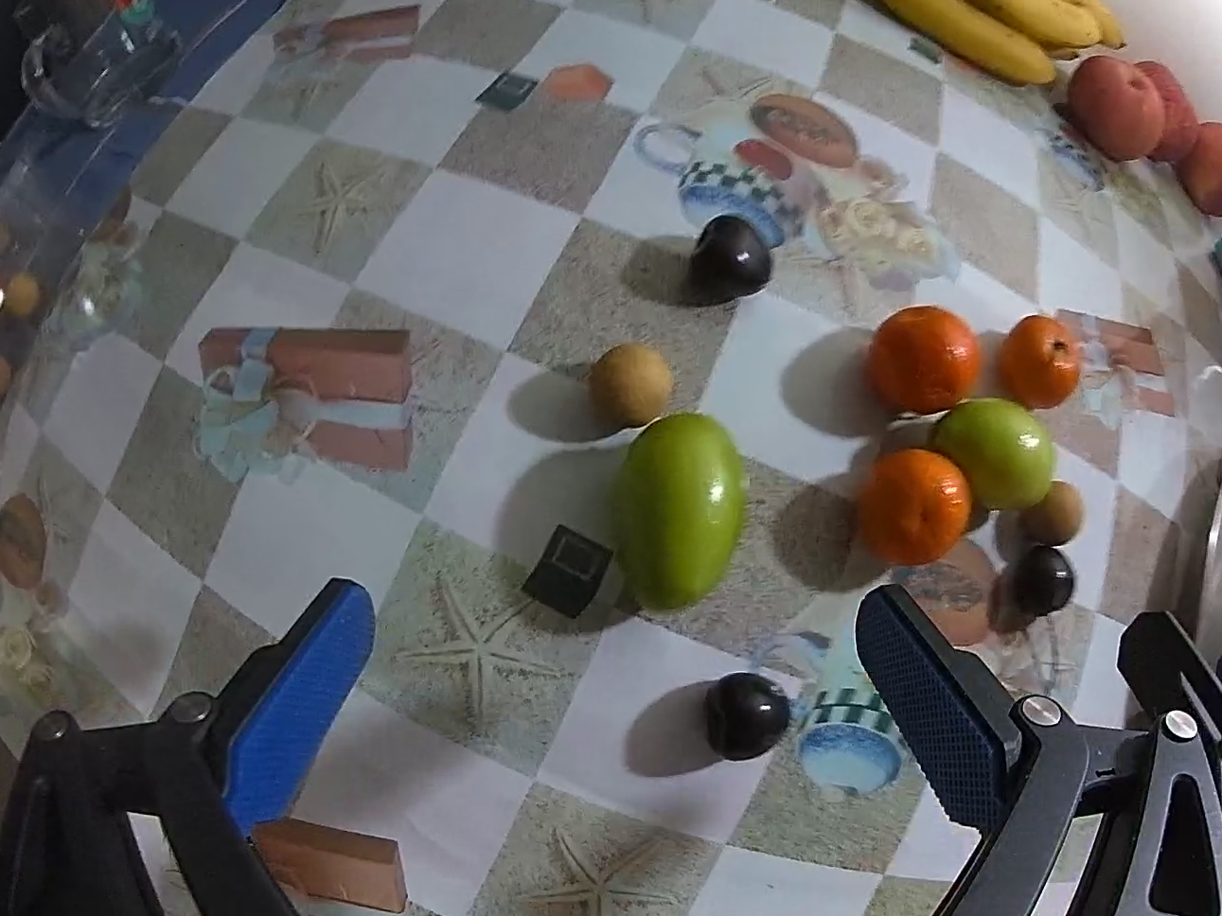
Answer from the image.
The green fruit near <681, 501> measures 3.5 cm across.
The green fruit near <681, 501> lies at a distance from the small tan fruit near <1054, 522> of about 14.8 cm.
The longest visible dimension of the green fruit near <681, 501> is 5.2 cm.
